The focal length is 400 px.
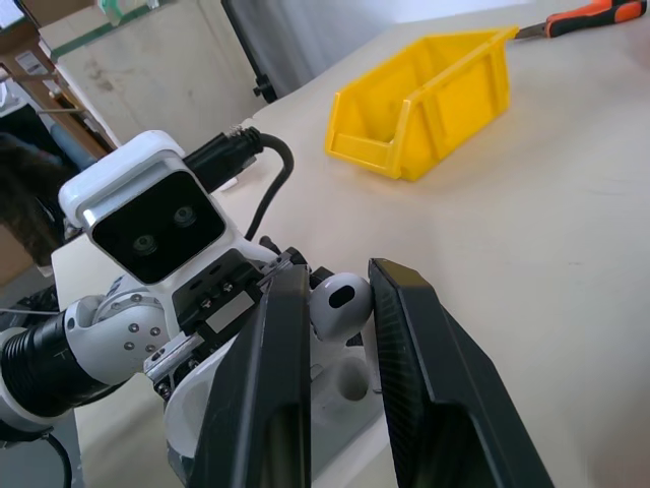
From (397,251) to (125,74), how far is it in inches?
33.26

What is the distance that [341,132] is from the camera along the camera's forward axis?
0.439 metres

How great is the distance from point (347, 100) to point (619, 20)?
0.330 meters

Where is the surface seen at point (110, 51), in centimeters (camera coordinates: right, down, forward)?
(-45.2, -41.0, 85.6)

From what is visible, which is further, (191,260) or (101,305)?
(101,305)

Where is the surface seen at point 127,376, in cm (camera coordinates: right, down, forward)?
(-11.9, 8.2, 24.6)

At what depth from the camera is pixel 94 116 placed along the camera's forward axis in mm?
894

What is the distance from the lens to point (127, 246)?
0.144 m

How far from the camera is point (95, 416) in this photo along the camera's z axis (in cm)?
32.1

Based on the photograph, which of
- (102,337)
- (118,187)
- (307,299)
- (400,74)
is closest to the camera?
(307,299)

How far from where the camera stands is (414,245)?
0.315 metres

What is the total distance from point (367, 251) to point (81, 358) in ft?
0.694

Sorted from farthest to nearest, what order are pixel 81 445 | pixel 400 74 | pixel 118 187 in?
pixel 400 74, pixel 81 445, pixel 118 187

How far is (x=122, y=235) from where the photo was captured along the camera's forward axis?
14.1cm

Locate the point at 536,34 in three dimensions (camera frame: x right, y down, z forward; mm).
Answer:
(279, -269, 516)

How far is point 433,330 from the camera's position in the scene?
6.8 centimetres

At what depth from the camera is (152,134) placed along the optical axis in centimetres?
15.0

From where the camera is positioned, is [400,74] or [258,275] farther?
[400,74]

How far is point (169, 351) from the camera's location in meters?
0.151

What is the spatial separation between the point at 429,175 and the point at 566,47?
264 millimetres

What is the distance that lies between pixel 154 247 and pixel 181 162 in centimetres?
3.4

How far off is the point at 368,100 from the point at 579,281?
0.292 meters

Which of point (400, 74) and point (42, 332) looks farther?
point (400, 74)
